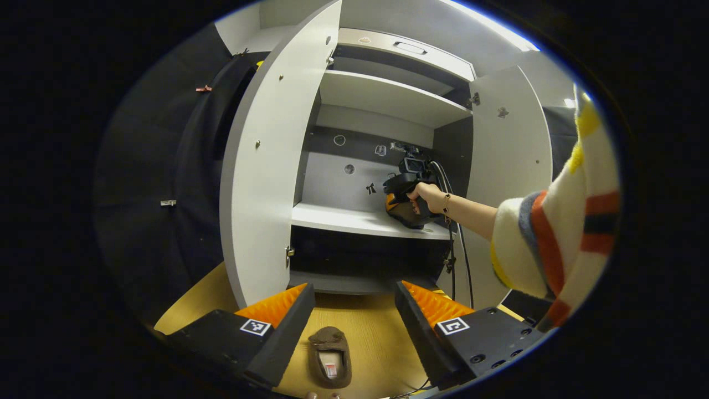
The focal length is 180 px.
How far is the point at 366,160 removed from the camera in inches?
26.25

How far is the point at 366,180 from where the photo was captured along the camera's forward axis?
2.237ft

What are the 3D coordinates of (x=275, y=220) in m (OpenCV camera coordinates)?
(-0.132, 0.035, 0.275)

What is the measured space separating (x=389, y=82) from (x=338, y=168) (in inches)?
15.55

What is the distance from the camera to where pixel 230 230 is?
139 millimetres

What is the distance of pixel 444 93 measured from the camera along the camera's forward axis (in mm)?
564

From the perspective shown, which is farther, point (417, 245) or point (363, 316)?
point (417, 245)

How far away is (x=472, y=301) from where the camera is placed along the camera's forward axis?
0.312 meters

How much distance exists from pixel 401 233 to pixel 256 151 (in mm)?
389

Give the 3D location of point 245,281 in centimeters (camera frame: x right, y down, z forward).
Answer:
(-13.1, 10.9, 16.5)

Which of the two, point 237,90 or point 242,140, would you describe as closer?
point 242,140

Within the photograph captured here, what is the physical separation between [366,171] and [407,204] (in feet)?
0.809

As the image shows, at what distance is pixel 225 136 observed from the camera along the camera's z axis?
0.714 m

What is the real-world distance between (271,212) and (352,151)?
0.481 m

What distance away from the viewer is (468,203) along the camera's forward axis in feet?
0.953

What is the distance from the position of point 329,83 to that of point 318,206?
1.540 feet

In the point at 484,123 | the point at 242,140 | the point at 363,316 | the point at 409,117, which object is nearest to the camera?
the point at 242,140

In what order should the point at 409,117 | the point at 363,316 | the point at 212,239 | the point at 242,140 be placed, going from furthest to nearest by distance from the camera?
the point at 212,239
the point at 409,117
the point at 363,316
the point at 242,140

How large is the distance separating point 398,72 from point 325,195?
63.8cm

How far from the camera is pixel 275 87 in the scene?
150mm

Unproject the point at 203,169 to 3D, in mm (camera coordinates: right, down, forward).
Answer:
(-836, -205, 704)

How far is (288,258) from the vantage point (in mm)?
394

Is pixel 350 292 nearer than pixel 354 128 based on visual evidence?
Yes
